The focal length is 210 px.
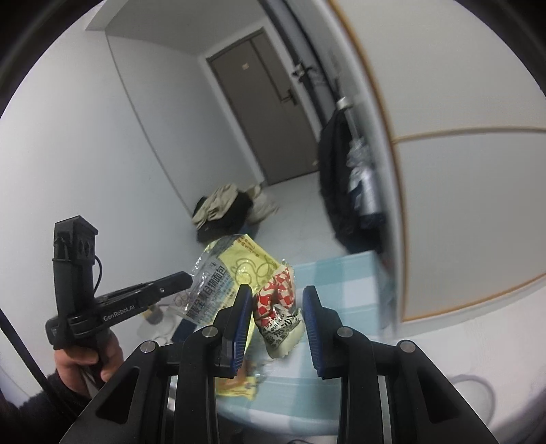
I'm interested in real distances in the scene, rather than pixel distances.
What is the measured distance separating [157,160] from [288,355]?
148.0 centimetres

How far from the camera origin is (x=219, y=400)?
0.980 feet

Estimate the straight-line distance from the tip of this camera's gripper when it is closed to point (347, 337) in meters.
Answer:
0.063

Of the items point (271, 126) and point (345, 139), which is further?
point (271, 126)

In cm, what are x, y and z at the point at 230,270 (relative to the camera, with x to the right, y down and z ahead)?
(-5.7, 4.0, 24.1)

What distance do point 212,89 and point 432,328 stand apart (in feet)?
9.464

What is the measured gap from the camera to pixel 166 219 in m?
1.284

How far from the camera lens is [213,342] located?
0.228ft

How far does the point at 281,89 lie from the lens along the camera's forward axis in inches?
77.46

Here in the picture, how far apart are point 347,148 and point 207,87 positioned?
91.63 inches

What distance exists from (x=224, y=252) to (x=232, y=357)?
186 millimetres

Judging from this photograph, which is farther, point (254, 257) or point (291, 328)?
point (254, 257)

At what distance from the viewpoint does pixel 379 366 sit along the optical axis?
0.060m

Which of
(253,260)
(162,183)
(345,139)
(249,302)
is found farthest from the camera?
(162,183)

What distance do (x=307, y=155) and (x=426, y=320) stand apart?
2262 millimetres

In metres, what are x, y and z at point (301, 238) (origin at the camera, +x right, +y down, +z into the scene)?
(0.154, 0.015, 1.420)

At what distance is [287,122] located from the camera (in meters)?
2.204

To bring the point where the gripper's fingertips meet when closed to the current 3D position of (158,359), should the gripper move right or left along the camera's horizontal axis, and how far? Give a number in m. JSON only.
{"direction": "left", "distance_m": 0.047}

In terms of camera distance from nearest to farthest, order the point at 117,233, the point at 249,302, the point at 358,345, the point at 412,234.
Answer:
the point at 358,345 < the point at 249,302 < the point at 412,234 < the point at 117,233

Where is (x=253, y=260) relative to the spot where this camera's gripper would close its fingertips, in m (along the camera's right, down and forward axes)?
(-0.032, -0.007, 0.122)

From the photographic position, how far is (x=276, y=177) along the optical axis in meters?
2.672

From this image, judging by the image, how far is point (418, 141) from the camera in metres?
0.271

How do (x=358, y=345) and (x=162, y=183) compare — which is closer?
(x=358, y=345)

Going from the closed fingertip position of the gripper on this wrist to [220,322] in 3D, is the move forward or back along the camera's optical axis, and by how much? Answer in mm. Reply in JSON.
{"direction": "back", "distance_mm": 46}

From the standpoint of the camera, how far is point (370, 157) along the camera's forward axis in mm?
451

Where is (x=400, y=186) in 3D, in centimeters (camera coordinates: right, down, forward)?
(21.9, -9.0, 32.8)

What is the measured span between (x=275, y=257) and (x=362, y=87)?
118.0 cm
